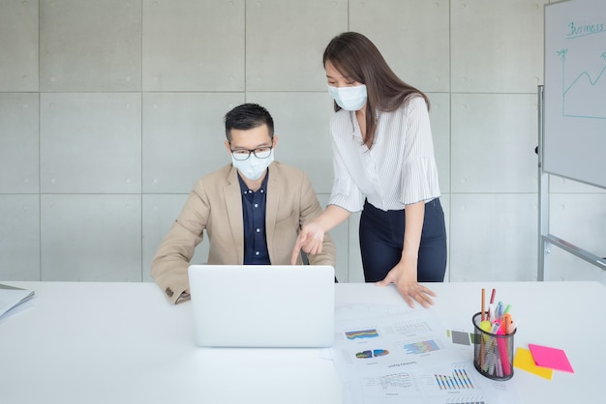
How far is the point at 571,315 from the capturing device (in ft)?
4.32

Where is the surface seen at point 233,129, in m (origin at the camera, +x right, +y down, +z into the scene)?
(-0.26, -0.27, 1.81)

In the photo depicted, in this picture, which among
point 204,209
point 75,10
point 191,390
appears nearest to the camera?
point 191,390

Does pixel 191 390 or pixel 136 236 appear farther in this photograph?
pixel 136 236

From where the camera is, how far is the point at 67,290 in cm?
155

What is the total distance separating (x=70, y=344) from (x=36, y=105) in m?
2.42

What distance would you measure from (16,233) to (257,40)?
201cm

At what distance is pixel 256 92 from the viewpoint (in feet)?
10.1

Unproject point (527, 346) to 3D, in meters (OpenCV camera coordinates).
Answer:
(0.53, 0.34, 1.14)

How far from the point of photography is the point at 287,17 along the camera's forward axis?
304 cm

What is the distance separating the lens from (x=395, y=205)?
181cm

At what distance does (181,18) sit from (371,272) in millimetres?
2073

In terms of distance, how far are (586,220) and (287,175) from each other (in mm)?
2288

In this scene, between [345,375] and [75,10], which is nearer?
[345,375]

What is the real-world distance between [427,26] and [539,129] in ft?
3.31

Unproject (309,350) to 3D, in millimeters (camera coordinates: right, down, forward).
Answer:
(15, 350, 1141)

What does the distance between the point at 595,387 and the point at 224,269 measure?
31.6 inches

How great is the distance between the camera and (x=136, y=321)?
131cm

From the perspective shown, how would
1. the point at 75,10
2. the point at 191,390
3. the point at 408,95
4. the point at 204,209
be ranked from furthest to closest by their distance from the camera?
the point at 75,10 > the point at 204,209 > the point at 408,95 > the point at 191,390

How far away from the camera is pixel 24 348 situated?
3.80 feet

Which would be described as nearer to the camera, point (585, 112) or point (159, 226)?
point (585, 112)

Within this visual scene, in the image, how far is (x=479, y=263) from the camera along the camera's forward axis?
3.23 m

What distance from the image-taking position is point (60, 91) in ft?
10.1
